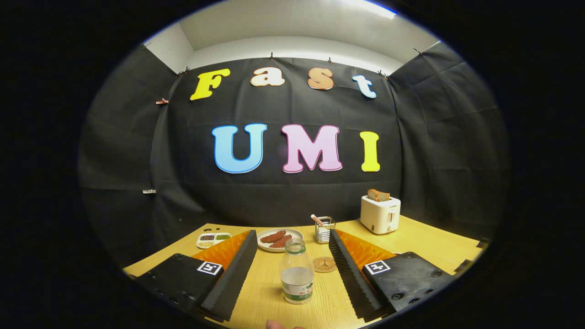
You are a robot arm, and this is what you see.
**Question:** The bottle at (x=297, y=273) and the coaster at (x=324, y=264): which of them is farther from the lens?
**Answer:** coaster

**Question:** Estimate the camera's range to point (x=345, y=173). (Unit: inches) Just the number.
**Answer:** 33.2

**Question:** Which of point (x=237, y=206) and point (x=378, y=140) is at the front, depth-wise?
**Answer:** point (x=237, y=206)

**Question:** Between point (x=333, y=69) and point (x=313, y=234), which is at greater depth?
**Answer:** point (x=333, y=69)

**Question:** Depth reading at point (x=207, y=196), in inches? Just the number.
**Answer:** 28.7

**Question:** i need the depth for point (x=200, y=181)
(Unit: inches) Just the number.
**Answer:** 28.6

